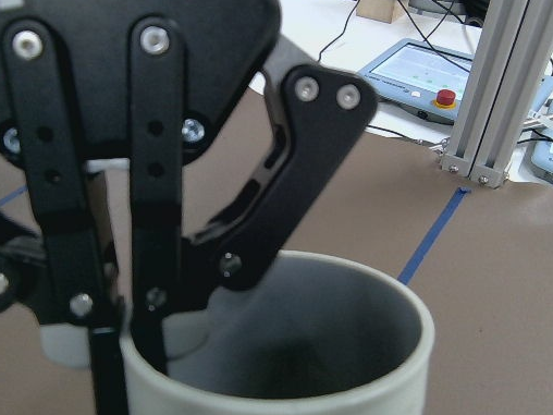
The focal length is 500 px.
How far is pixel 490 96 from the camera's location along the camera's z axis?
0.505 metres

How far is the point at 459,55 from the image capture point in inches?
38.71

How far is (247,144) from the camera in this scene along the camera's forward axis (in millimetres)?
623

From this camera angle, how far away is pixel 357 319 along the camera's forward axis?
0.158m

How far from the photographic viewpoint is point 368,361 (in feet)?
0.514

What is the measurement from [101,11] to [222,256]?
62mm

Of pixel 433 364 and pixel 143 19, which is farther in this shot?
pixel 433 364

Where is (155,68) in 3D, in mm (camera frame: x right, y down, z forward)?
(-26, -30, 106)

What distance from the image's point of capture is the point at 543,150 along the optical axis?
2.459ft

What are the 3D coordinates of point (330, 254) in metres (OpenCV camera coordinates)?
(0.052, 0.045, 0.493)

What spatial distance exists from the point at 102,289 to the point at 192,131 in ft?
0.143

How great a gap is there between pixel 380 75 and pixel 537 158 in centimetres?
31.0

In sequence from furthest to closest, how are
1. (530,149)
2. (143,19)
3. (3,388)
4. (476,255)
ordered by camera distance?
(530,149) → (476,255) → (3,388) → (143,19)

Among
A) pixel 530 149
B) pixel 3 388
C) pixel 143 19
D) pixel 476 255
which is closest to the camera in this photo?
pixel 143 19

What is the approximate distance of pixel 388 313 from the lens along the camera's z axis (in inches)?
5.87

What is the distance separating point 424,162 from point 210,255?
20.04 inches

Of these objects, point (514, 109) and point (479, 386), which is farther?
point (514, 109)

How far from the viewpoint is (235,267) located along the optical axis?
12.7 cm

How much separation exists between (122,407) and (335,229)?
1.300ft

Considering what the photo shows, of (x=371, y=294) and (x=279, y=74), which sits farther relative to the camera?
(x=371, y=294)

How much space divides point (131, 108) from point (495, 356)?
1.272ft

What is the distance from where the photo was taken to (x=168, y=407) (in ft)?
0.369

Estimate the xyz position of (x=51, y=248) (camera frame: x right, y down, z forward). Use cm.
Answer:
(-5.2, 1.0, 11.3)
